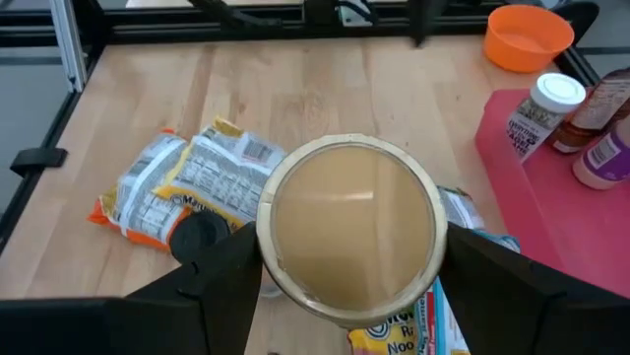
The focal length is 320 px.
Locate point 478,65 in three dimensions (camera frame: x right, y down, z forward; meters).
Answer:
(0.253, -0.178, 0.491)

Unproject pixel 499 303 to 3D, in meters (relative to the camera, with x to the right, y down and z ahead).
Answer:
(0.041, 0.028, 0.071)

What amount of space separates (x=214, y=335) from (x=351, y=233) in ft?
0.154

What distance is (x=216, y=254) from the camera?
0.078 meters

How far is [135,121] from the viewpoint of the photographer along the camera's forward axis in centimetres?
43.3

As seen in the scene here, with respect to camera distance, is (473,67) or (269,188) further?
(473,67)

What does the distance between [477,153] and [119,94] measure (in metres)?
0.508

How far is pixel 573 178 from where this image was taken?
380 mm

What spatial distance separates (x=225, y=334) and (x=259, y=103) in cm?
41.0

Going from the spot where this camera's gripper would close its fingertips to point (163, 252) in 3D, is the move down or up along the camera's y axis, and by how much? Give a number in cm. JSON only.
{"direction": "down", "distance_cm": 5.9}

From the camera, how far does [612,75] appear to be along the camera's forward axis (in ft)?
1.031

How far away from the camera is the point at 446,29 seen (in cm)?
52.4

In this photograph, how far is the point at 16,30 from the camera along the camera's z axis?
20.59 inches

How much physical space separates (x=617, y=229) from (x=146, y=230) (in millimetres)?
505

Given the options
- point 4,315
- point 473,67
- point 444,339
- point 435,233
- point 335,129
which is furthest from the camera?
point 473,67

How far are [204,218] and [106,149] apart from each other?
26.0cm

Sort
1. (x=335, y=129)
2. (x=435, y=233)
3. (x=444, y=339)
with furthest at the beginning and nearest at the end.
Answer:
(x=335, y=129) > (x=444, y=339) > (x=435, y=233)

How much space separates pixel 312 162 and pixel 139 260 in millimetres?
308

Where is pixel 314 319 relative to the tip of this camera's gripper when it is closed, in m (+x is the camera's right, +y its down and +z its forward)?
(-0.013, 0.114, 0.190)

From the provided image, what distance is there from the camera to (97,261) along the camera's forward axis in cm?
33.0

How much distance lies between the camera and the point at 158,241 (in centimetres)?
32.0

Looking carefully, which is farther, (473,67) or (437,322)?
(473,67)

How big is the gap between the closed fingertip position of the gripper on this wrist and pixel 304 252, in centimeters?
2.1

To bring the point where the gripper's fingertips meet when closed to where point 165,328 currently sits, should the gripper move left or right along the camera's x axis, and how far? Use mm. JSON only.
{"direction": "left", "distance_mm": 34}

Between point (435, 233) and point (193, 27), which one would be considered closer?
point (435, 233)

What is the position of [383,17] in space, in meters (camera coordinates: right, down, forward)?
(0.113, -0.274, 0.532)

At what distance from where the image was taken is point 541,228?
283 millimetres
